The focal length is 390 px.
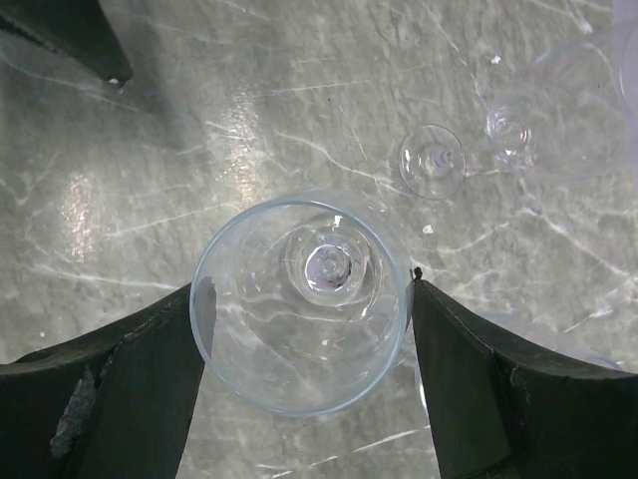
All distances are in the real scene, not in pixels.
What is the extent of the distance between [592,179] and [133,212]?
45.4cm

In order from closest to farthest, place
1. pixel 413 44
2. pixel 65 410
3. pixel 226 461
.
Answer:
pixel 65 410 < pixel 226 461 < pixel 413 44

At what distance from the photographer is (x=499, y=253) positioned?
1.260 feet

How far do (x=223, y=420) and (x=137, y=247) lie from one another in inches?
5.92

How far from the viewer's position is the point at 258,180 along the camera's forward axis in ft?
1.044

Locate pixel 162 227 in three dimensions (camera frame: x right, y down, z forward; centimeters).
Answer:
(-12.4, -0.8, 29.7)

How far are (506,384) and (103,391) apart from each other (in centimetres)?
7.4

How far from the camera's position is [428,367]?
4.78 inches

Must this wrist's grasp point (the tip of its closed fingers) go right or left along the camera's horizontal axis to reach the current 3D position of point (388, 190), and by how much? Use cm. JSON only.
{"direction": "right", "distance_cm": 6.1}

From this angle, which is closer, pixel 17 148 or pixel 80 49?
pixel 80 49

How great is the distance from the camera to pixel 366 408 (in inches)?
13.44

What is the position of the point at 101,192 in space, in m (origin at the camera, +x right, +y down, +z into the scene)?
(-0.166, -0.033, 0.286)

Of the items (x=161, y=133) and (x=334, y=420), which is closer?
(x=161, y=133)

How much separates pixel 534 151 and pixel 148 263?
379 millimetres

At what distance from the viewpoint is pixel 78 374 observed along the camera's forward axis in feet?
0.219

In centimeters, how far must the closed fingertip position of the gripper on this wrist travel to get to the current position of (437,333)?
5.4

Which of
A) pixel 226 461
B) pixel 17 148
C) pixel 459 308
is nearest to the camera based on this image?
pixel 459 308

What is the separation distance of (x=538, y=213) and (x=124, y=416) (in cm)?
41.5

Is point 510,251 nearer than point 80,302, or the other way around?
point 80,302

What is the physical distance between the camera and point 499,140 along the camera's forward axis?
386 mm

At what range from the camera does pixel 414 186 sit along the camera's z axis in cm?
35.8

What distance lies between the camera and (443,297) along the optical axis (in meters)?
0.119

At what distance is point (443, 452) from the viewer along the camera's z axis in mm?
107

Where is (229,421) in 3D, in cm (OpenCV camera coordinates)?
(-7.7, 14.6, 30.9)

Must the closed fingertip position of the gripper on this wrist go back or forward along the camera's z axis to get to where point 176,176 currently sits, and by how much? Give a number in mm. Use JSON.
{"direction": "forward", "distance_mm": 151}

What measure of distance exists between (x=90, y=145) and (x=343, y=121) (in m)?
0.199

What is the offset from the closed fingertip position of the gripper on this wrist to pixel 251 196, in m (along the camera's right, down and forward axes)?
(-0.055, -0.051, 0.167)
